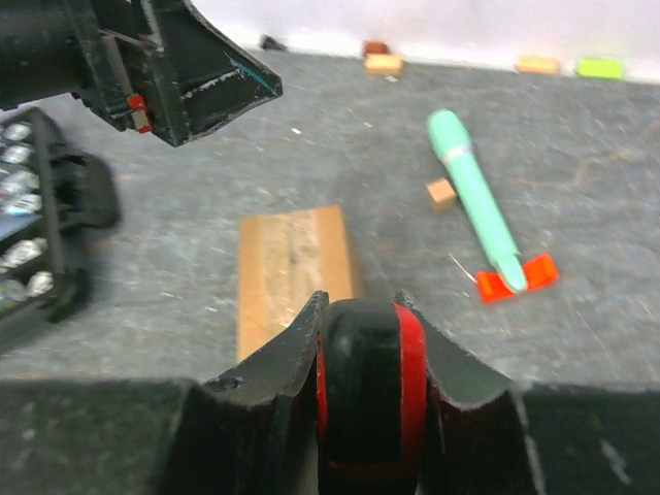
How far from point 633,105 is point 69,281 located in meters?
0.698

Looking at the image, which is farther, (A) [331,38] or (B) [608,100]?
(A) [331,38]

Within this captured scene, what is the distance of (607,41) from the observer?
0.535m

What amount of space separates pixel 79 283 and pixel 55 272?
0.101 feet

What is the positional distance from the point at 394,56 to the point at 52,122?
19.67 inches

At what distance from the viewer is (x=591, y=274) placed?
1.439 feet

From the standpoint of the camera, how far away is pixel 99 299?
55.6 cm

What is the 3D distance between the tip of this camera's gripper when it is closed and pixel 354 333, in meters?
0.063

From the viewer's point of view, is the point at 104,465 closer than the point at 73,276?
Yes

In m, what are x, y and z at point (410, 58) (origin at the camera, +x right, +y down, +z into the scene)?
(0.120, -0.279, 0.647)

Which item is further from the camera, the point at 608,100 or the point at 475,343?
the point at 608,100

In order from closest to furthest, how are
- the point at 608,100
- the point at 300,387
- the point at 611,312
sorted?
the point at 300,387 < the point at 611,312 < the point at 608,100

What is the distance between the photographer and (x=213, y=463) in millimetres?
47

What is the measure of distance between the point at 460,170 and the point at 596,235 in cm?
16.2

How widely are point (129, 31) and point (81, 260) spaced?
41.3 cm

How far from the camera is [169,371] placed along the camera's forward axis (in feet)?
1.619

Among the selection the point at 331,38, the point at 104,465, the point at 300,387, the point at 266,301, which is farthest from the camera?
the point at 331,38

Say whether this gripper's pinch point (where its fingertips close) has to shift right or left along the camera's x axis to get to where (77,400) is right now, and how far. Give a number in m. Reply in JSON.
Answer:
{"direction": "left", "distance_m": 0.031}

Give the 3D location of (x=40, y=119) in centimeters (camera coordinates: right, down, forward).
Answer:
(-40.1, -17.9, 65.5)

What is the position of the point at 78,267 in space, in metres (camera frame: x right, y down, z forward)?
(-0.292, 0.024, 0.546)

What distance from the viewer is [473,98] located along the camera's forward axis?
22.72 inches

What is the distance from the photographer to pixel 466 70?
60.3cm

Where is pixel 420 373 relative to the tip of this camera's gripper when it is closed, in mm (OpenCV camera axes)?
(5, 6, -68)

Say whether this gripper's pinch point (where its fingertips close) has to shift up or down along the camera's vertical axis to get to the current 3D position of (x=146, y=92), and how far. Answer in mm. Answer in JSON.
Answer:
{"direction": "up", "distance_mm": 97}

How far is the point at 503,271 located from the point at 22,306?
0.508 metres

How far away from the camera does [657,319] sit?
405 mm

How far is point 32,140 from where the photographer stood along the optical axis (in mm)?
629
